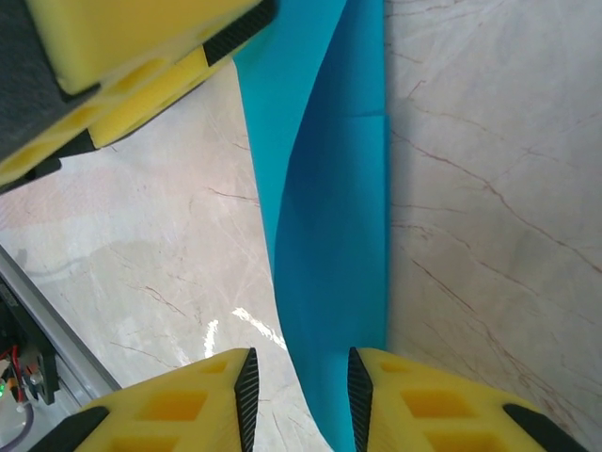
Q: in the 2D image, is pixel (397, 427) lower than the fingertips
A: yes
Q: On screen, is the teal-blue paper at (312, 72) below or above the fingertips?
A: above
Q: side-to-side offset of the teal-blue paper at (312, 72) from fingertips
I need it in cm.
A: 0.2 centimeters to the right
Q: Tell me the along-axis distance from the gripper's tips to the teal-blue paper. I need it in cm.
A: approximately 3.1 centimeters
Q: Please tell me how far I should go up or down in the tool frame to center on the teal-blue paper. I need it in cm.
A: 6.6 centimeters up
